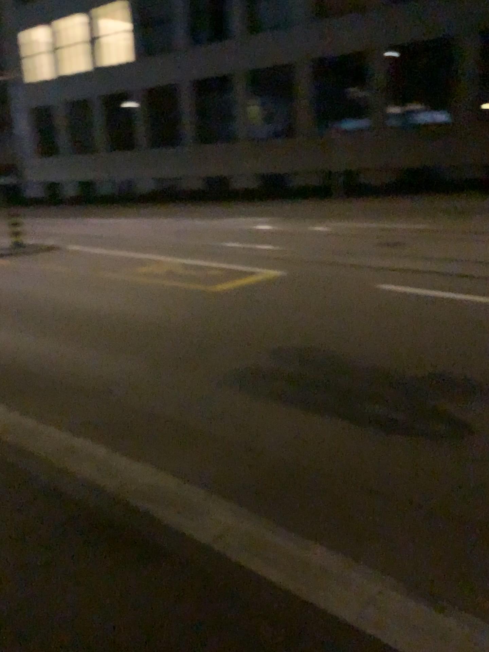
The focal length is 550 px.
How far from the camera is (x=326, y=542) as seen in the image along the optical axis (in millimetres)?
2523

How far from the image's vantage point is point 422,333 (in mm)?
4793

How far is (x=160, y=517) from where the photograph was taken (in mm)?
2590

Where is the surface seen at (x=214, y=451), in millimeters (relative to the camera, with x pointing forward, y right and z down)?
(3410, -184, 822)

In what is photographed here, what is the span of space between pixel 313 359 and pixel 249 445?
134 cm

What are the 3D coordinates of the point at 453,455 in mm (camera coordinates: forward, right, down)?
(3203, 1228, 802)

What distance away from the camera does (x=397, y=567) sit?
7.57 ft

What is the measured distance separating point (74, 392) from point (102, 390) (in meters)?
0.22

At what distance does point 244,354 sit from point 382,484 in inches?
83.0

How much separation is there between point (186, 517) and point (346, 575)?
79 centimetres

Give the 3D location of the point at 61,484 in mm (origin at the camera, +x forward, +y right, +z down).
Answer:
(2918, -972, 880)

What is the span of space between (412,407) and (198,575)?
6.54 ft

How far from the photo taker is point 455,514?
107 inches

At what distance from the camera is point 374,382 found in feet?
13.4

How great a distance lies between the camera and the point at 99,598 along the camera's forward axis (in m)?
2.08

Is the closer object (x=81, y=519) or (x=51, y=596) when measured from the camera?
(x=51, y=596)

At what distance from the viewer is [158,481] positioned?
2922 mm

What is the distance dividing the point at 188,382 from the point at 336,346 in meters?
1.30

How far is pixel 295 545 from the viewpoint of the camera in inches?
94.3
